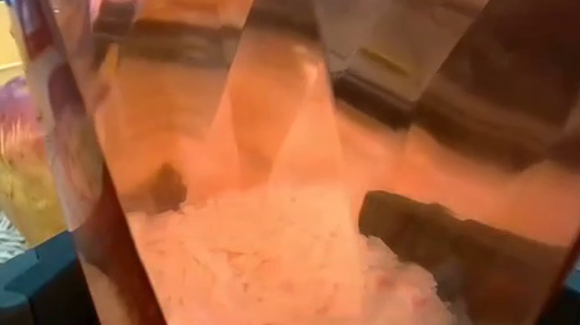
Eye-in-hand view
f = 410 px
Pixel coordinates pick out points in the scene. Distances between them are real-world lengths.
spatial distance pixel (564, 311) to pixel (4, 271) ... 87 mm.
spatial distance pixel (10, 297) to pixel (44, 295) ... 5 mm.
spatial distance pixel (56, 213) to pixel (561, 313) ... 165 mm.
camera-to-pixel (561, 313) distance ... 68 mm.
